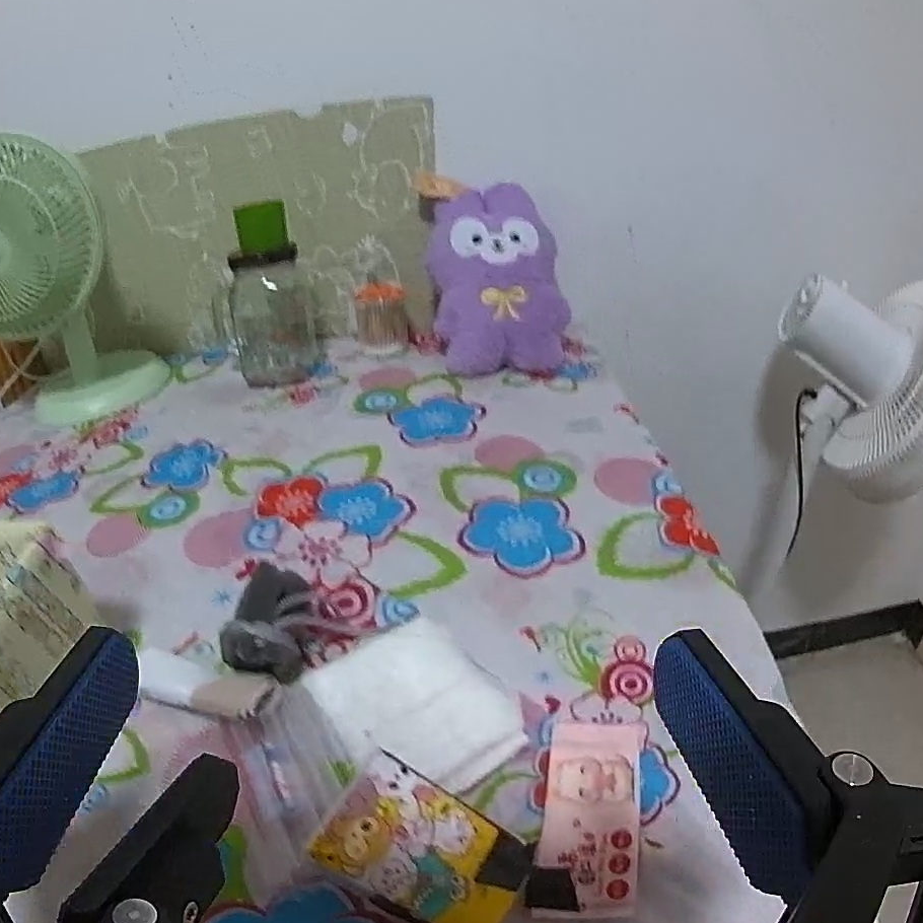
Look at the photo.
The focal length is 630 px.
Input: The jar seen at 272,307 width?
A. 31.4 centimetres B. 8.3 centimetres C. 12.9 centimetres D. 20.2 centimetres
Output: B. 8.3 centimetres
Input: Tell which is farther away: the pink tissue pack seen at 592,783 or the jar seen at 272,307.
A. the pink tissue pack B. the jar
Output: B. the jar
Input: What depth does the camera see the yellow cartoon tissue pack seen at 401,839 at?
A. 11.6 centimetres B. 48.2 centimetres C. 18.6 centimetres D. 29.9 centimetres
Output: C. 18.6 centimetres
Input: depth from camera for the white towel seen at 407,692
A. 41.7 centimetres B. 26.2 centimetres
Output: B. 26.2 centimetres
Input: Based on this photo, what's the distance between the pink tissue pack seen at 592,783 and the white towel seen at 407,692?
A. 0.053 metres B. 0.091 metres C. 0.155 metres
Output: B. 0.091 metres
